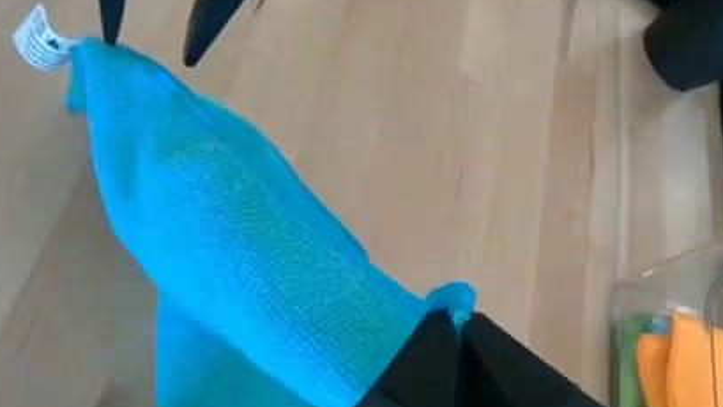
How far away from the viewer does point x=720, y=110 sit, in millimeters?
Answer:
617
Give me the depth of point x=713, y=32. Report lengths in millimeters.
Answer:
519
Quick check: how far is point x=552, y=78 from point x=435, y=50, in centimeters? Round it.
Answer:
12
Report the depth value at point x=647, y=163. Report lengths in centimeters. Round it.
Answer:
51
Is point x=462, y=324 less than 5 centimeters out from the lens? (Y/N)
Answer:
N
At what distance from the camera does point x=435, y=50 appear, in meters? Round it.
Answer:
0.43
